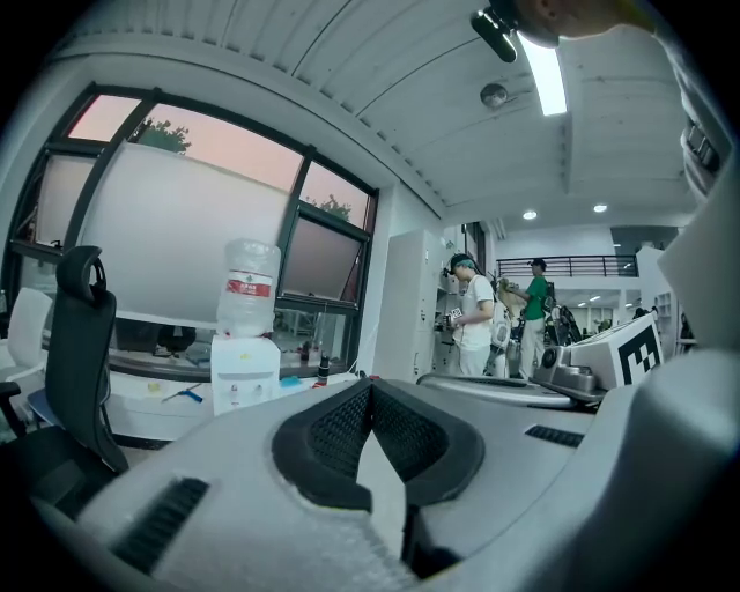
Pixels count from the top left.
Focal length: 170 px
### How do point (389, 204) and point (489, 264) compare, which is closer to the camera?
Point (389, 204).

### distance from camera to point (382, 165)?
Roughly 5.6 feet.

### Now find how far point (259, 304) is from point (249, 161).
Roughly 4.5 feet.

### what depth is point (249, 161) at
Roughly 3.7 feet.

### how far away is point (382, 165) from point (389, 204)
Roughly 1.5 feet.

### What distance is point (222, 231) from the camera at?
Roughly 3.4 feet.

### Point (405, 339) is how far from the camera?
Roughly 4.7 feet.

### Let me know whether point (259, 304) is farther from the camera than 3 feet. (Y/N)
N.

